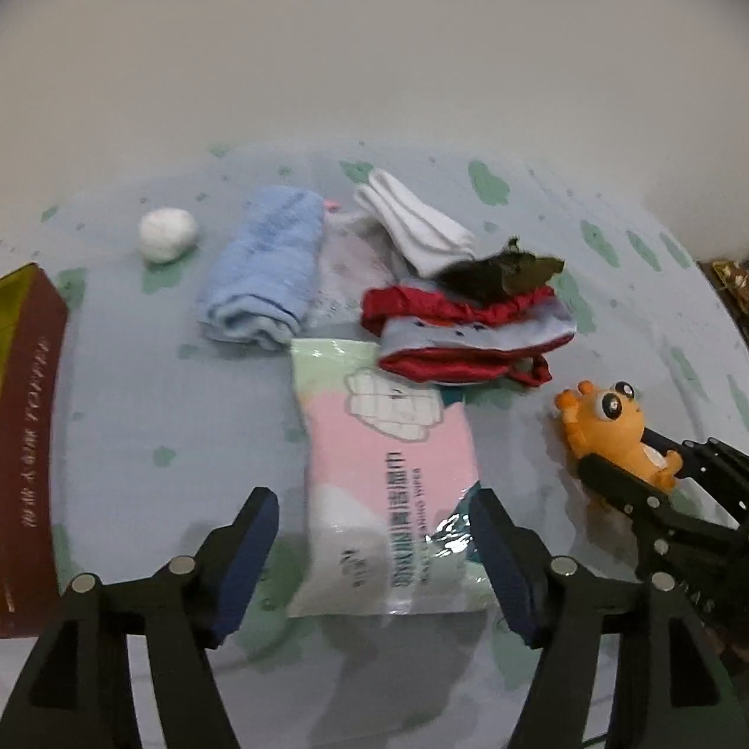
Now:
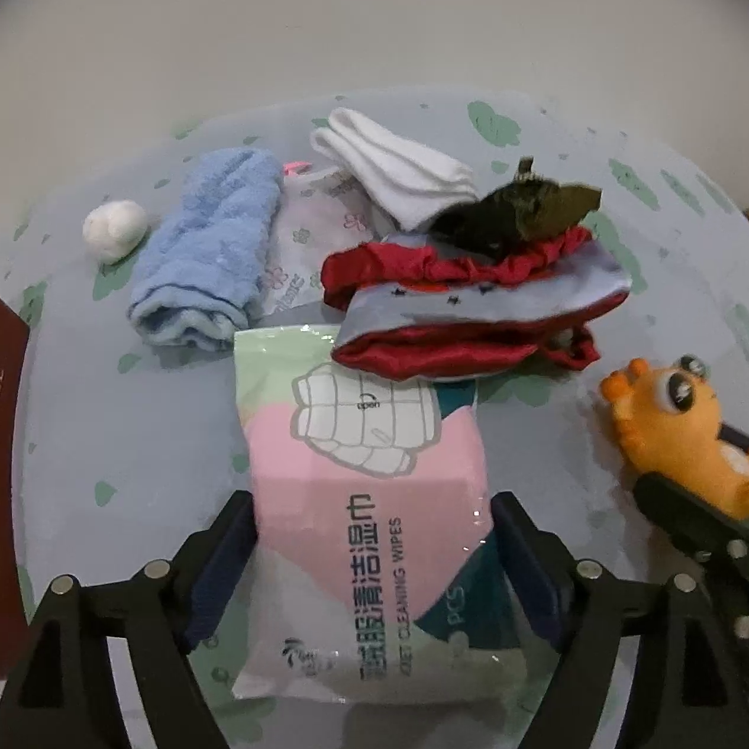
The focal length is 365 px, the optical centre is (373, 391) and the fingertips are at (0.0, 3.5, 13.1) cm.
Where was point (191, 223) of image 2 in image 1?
[257, 246]
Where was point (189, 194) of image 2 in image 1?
[254, 221]
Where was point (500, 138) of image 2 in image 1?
[492, 198]
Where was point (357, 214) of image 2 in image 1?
[381, 257]
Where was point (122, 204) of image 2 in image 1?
[180, 213]
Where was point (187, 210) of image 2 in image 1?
[252, 234]
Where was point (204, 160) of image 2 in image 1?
[263, 191]
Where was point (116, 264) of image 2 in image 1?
[165, 264]
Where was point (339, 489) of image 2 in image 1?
[379, 448]
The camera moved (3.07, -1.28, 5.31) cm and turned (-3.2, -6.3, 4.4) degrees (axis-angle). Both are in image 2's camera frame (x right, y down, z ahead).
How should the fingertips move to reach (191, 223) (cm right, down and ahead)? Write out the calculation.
Same point in image 1: (257, 246)
Lens distortion: too large to triangulate
Depth ≈ 13.6 cm
Right of the camera ≈ -8.1 cm
Down from the camera ≈ -7.5 cm
Offset = (right, down, depth) − fingertips = (-8.1, -7.5, 13.6) − (0.0, 3.5, 13.1) = (-8.1, -11.0, 0.5) cm
Between the fingers? no
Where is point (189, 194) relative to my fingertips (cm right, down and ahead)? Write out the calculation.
Same point in image 1: (254, 221)
Lens distortion: too large to triangulate
Depth ≈ 13.9 cm
Right of the camera ≈ -8.7 cm
Down from the camera ≈ -9.4 cm
Offset = (right, down, depth) − fingertips = (-8.7, -9.4, 13.9) − (0.0, 3.5, 13.1) = (-8.7, -12.9, 0.8) cm
Between the fingers? no
